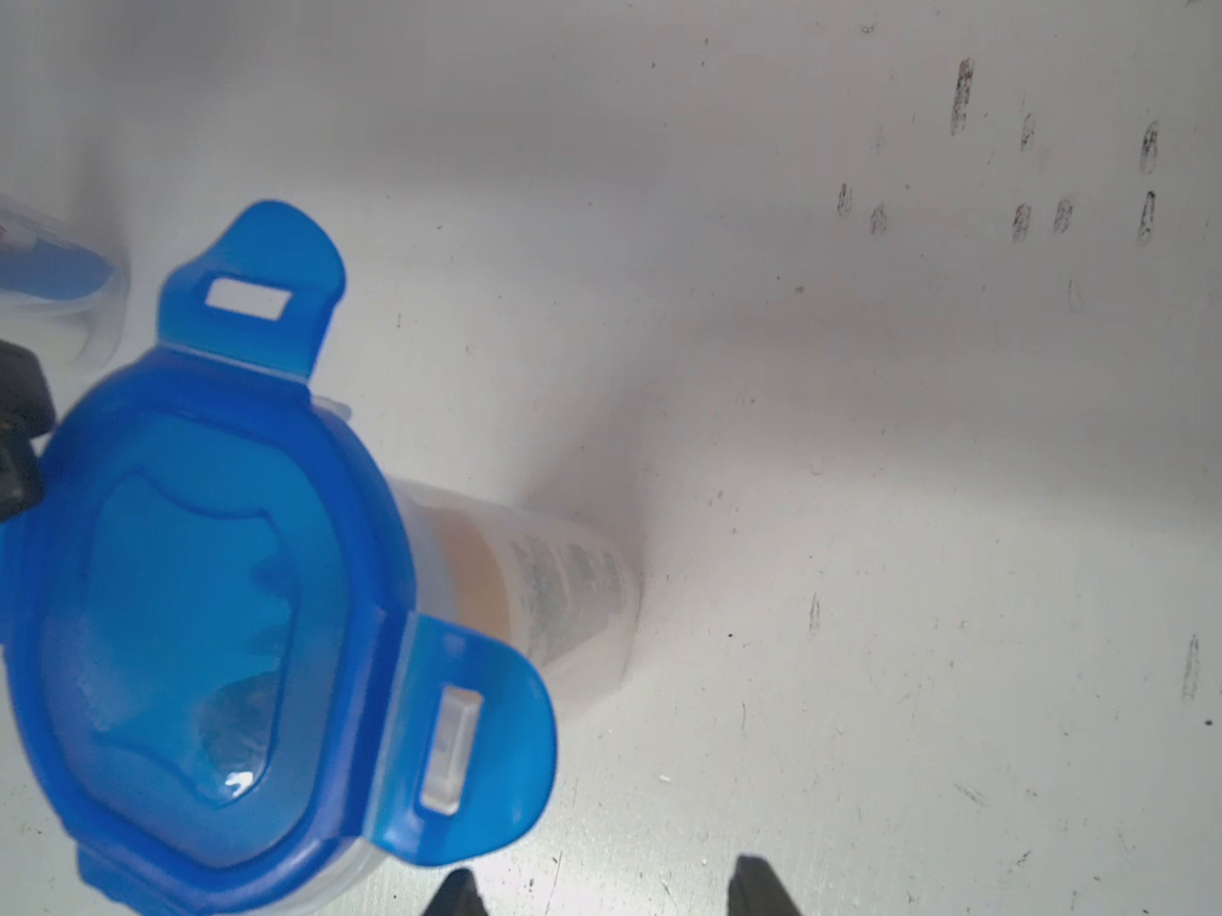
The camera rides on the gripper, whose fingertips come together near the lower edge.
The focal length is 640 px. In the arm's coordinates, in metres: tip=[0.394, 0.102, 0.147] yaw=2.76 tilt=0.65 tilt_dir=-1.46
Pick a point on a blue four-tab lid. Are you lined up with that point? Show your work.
Blue four-tab lid: at (192, 610)
Going straight down, the gripper lands at: (705, 736)
Offset right in the image ~ -0.064 m
Offset up in the image ~ 0.039 m
Image right, in the arm's axes = (cos(yaw), sin(yaw)) = (cos(2.76), sin(2.76)) = (-0.928, 0.372)
Image up, in the arm's axes = (-sin(yaw), cos(yaw)) = (-0.372, -0.928)
Move = offset right * image right + offset up * image up = -0.064 * (-0.928, 0.372) + 0.039 * (-0.372, -0.928) = (0.045, -0.060) m
Goal = tip + move = (0.394, 0.102) + (0.045, -0.060) = (0.439, 0.042) m
Distance to move = sqrt(0.045**2 + (-0.060)**2) = 0.075 m
Lined up (within 0.02 m)? 0.075 >= 0.02, so no
